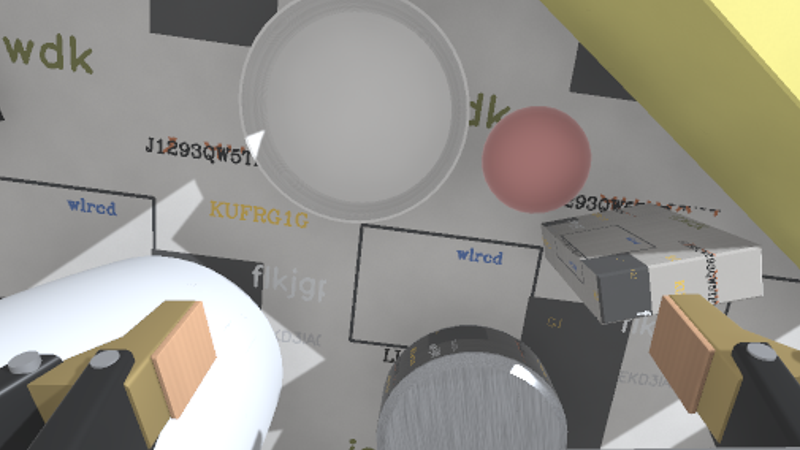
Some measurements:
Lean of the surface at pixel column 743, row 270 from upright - 90°
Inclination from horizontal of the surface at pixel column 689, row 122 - 90°
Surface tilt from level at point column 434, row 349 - 90°
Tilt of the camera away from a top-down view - 14°
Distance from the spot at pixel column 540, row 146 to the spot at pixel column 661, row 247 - 53mm
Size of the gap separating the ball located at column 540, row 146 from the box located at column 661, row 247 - 11mm
